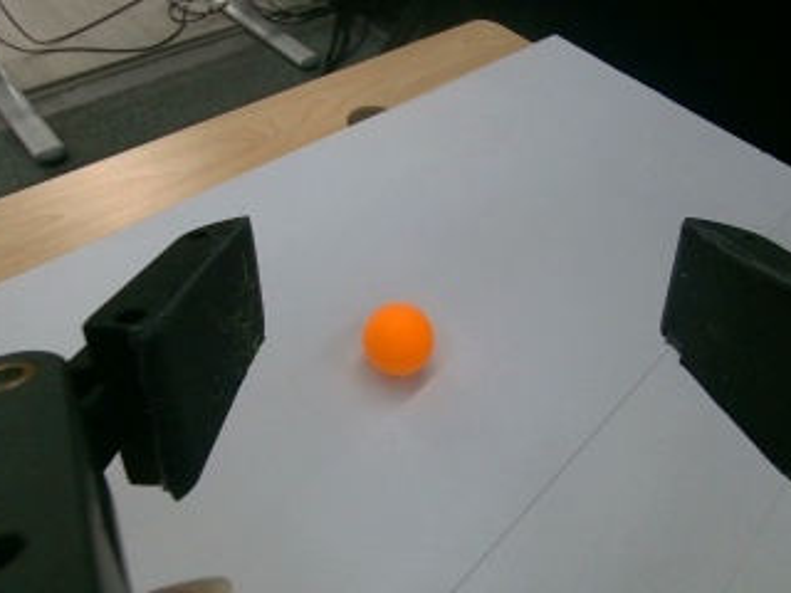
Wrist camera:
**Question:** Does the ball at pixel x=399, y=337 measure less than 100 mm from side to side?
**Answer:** yes

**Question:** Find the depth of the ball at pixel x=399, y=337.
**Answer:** The ball at pixel x=399, y=337 sits about 286 mm away.

